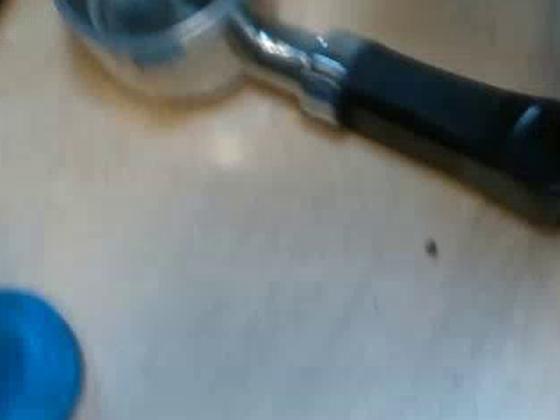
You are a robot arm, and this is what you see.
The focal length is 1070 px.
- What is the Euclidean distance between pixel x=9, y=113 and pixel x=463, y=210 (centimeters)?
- Straight line: 14.2 cm.
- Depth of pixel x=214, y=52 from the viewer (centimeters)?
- Somewhere near 30.9 cm.
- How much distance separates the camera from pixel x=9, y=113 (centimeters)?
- Pixel x=9, y=113 sits about 33.7 cm away.
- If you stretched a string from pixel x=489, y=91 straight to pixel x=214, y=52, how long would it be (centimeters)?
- About 7.9 cm.
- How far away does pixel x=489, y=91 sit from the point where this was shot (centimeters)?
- Close to 29.0 cm.
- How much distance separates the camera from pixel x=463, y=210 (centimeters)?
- Pixel x=463, y=210 sits about 30.4 cm away.
